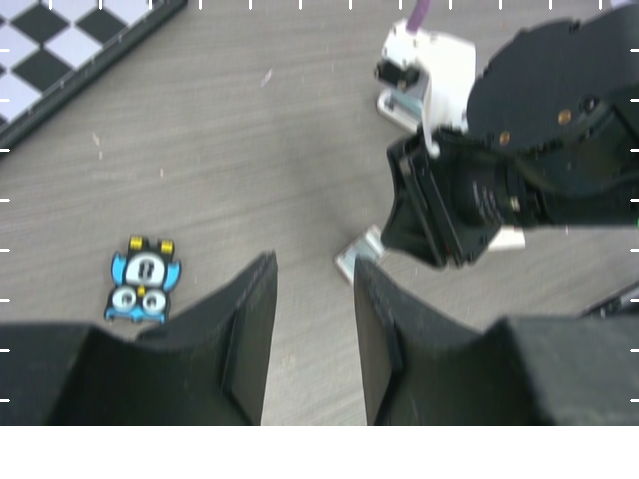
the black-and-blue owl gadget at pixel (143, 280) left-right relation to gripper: Left
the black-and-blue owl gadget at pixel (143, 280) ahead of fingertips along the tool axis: 7.9 cm
